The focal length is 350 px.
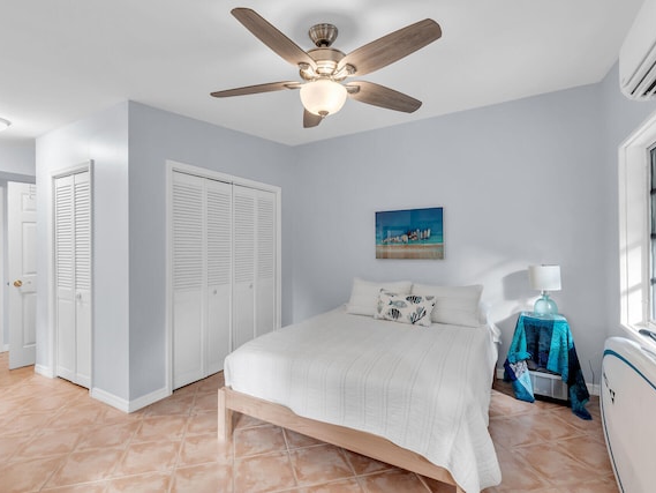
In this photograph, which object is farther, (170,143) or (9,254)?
(9,254)

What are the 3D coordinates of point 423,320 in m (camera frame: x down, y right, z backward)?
(0.62, 0.81, -3.01)

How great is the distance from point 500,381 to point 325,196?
2670mm

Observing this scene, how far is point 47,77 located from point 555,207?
4109 millimetres

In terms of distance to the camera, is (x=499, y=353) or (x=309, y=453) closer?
(x=309, y=453)

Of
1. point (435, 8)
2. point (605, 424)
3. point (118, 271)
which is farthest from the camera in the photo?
point (118, 271)

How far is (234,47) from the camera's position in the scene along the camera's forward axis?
2179mm

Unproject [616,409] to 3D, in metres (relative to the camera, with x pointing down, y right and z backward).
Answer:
(0.91, 1.61, -2.02)

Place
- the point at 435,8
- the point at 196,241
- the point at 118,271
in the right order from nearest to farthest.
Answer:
the point at 435,8 < the point at 118,271 < the point at 196,241

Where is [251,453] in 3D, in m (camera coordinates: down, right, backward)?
(1.31, -0.49, -2.23)

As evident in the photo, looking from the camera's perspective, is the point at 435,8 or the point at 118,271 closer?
the point at 435,8

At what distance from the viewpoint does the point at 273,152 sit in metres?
4.27

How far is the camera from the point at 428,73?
8.58ft

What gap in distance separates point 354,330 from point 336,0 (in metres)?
2.17

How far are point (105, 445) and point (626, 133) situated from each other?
409 centimetres

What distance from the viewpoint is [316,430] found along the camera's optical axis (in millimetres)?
2056

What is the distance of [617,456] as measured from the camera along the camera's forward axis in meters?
1.91

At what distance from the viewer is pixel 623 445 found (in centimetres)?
184

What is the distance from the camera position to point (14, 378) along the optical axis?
3.51m

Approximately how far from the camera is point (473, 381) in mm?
1904

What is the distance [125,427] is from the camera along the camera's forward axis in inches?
100

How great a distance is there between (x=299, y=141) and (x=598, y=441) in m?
3.86

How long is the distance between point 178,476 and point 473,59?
127 inches
